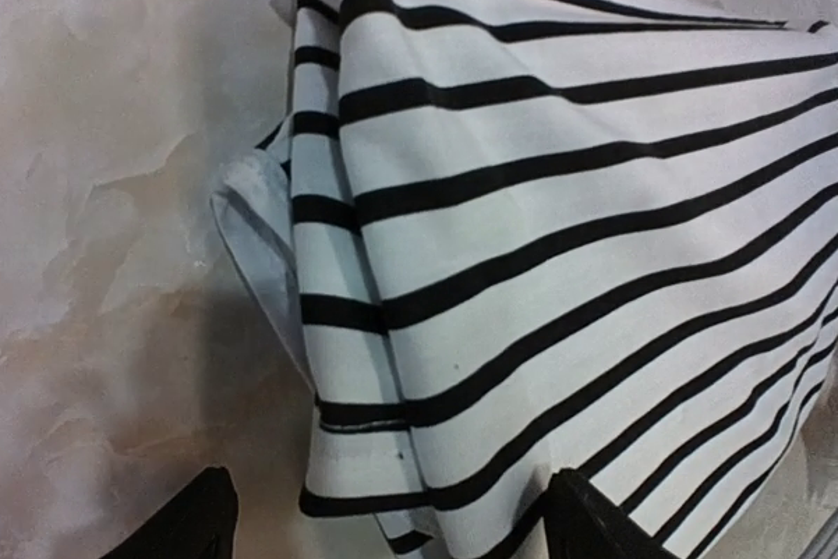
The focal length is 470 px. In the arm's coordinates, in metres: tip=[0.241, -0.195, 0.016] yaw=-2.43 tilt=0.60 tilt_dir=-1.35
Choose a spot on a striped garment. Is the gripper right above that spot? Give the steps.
Striped garment: pixel (545, 205)
Where the gripper would land: (389, 498)
Offset right in the image: about 0.036 m
Offset up in the image: about 0.065 m
Image right, in the arm's axes = (cos(yaw), sin(yaw)) = (cos(-2.43), sin(-2.43)) = (-0.757, -0.653)
Image up, in the arm's axes = (-sin(yaw), cos(yaw)) = (0.653, -0.757)
Move = offset right * image right + offset up * image up = 0.036 * (-0.757, -0.653) + 0.065 * (0.653, -0.757) = (0.015, -0.073) m
New position = tip + move = (0.241, -0.195) + (0.015, -0.073) = (0.256, -0.268) m
Distance to move = sqrt(0.015^2 + (-0.073)^2) = 0.075 m
Lined up (within 0.02 m)? 0.075 >= 0.02, so no
